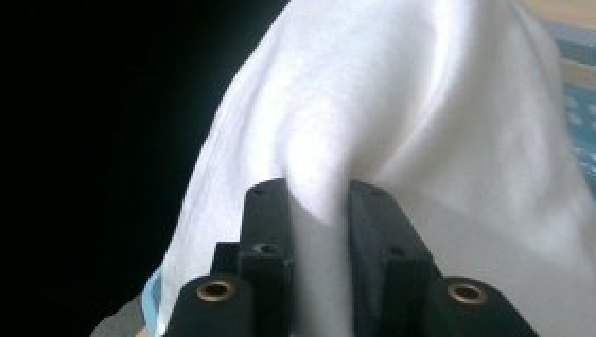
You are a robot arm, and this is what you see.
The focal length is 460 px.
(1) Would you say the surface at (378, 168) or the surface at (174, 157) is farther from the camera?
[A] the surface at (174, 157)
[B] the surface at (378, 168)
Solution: A
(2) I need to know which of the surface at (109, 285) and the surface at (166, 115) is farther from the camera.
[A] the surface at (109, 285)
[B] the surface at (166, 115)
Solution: A
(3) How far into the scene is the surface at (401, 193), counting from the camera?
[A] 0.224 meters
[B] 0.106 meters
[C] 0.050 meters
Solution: B
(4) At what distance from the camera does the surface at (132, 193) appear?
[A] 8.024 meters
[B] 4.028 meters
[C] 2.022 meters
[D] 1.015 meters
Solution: D
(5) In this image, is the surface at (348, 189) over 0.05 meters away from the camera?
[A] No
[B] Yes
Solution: B
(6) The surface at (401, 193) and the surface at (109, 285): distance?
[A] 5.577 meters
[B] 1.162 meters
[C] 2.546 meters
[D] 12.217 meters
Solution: B
